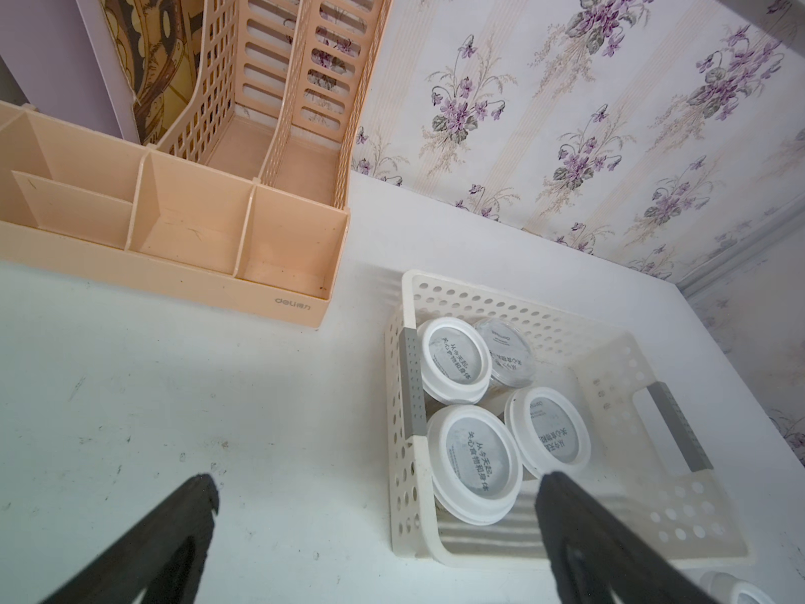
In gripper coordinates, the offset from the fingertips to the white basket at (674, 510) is 27.3 centimetres to the right, 21.7 centimetres down and 13.2 centimetres forward.
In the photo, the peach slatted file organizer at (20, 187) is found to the left of the gripper.
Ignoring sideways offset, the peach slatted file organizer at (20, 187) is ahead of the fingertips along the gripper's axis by 19.0 centimetres.
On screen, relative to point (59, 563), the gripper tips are higher.
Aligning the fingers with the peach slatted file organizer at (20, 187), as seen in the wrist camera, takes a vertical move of 4.4 centimetres up.
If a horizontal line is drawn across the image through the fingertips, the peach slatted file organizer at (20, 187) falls above it.
